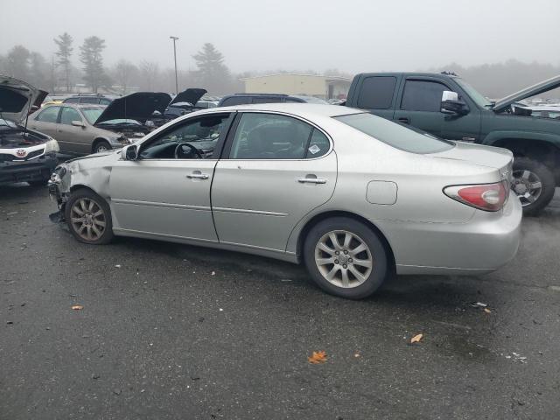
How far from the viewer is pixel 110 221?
4.81 meters

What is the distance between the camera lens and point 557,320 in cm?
329

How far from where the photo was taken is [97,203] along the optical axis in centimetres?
481

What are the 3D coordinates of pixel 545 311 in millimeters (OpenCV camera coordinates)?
(2031, 780, 3432)

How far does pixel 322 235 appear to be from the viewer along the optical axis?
3639 mm

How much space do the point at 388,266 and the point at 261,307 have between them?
1.05 metres

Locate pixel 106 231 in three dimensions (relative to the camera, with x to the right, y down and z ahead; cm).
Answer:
(-188, 23, 486)

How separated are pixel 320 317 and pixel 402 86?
454 cm

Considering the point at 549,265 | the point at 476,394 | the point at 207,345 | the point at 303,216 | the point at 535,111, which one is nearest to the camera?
the point at 476,394

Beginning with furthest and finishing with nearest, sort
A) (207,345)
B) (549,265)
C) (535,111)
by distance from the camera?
(535,111) > (549,265) > (207,345)

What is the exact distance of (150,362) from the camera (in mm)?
2830

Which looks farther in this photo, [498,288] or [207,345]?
[498,288]

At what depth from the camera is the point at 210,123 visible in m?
4.37

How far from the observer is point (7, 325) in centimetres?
331

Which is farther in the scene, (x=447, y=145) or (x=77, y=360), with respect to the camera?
(x=447, y=145)

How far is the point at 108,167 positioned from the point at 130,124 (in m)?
5.86

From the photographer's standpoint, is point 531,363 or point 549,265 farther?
point 549,265

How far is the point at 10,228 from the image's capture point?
5.79 meters

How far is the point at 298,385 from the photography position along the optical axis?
2604 mm

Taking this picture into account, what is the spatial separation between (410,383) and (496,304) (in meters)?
1.39

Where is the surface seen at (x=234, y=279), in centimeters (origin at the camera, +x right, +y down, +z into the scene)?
(-42, 64, 411)

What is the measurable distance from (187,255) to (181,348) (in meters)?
1.82

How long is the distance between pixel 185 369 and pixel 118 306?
111 cm
